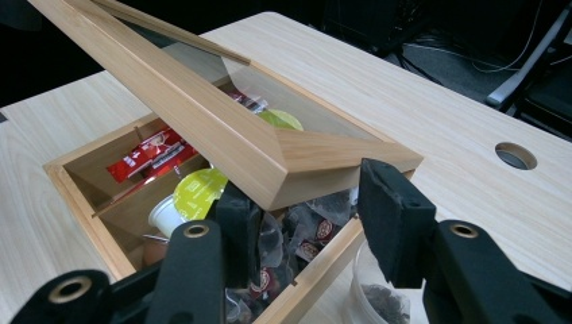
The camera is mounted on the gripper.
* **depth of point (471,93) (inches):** 62.2
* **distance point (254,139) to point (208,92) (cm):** 3.1
